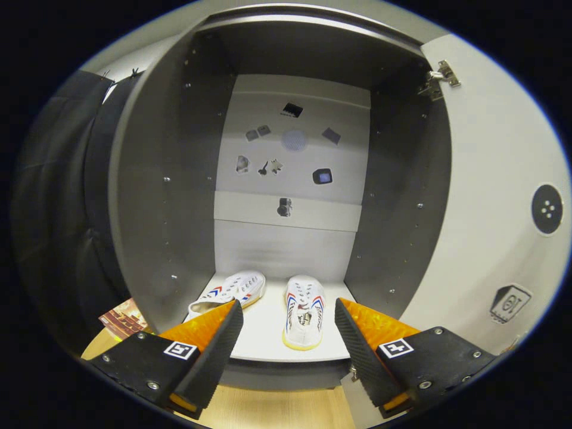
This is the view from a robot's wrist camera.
(1) At what distance from the camera does the shoe cabinet located at x=185, y=196 appear, in mm? Use a full sentence.
Solution: The z-distance from the camera to the shoe cabinet located at x=185, y=196 is 292 millimeters.
(2) How much farther from the camera is the spot at pixel x=242, y=107 than the spot at pixel x=179, y=131, in mm? Use a full sentence.
Solution: Relative to the camera, the spot at pixel x=242, y=107 is deeper than the spot at pixel x=179, y=131 by 171 millimeters.
(3) Calculate the distance from the shoe cabinet located at x=185, y=196 to the spot at pixel x=380, y=267. In mm, please. Use a full sentence.
Solution: The distance of the shoe cabinet located at x=185, y=196 from the spot at pixel x=380, y=267 is about 371 millimeters.
(4) Check whether the distance from the camera to the spot at pixel x=373, y=256 is below 200 millimeters. Return a boolean.
Solution: False
(5) I need to know which is nearer the camera, the spot at pixel x=207, y=195 or the spot at pixel x=380, y=267. Use a full sentence.
Solution: When the spot at pixel x=207, y=195 and the spot at pixel x=380, y=267 are compared by distance to the camera, the closer is the spot at pixel x=380, y=267.
(6) How far does the camera sit from the spot at pixel x=256, y=258, in mm? Use a full sentence.
Solution: Measured from the camera, the spot at pixel x=256, y=258 is 465 millimeters away.
